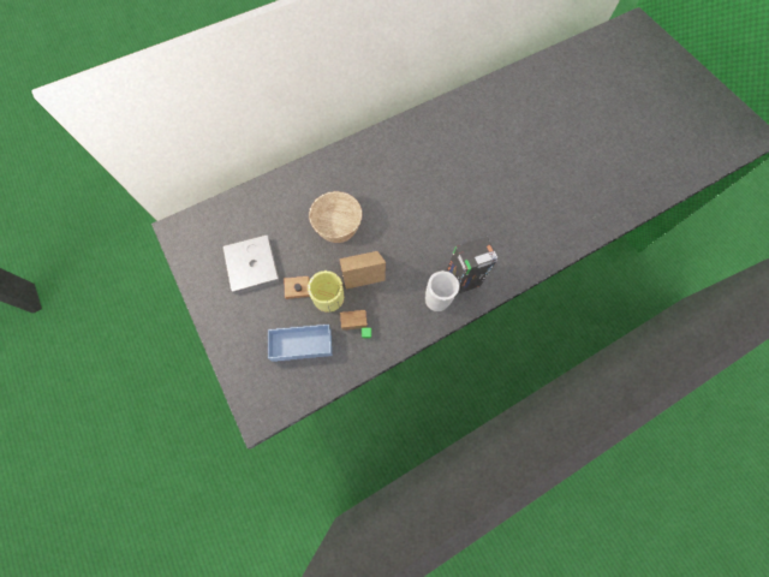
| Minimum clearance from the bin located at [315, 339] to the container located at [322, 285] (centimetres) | 4 |
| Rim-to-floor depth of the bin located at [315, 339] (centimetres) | 4 |
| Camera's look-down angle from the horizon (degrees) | 70 |
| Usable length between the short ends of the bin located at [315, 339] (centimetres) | 14 |
